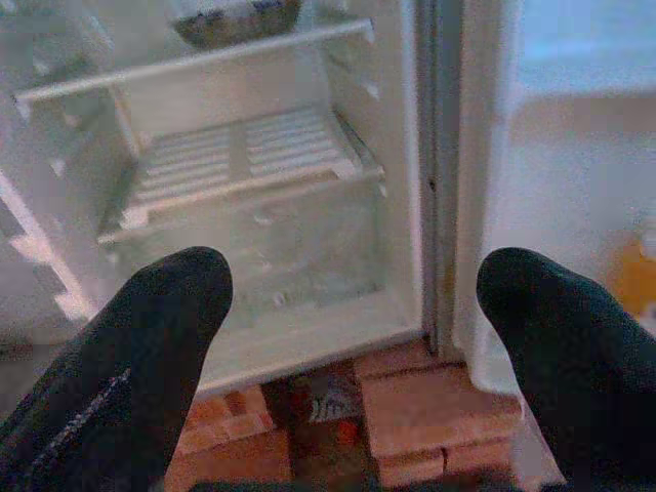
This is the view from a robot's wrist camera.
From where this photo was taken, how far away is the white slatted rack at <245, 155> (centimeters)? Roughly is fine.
57

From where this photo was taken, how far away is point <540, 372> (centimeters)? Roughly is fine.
8

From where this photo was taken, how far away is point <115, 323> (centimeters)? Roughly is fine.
7

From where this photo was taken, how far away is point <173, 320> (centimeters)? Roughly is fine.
7

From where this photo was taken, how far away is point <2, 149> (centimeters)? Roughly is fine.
38

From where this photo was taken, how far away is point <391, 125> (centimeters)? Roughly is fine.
47

